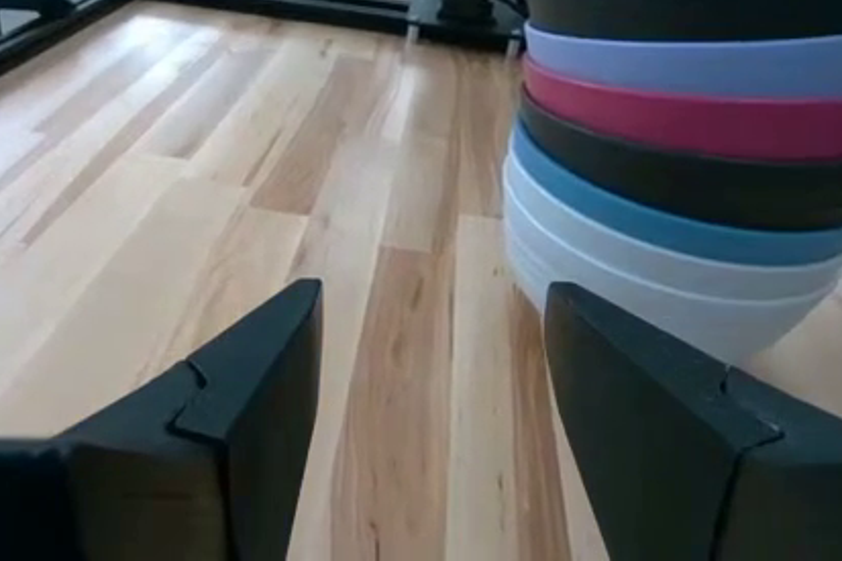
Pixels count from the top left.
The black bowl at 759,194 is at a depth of 215mm.
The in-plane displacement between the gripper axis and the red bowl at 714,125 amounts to 94mm to the right and 6mm up.
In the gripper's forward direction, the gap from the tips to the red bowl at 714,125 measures 108mm.
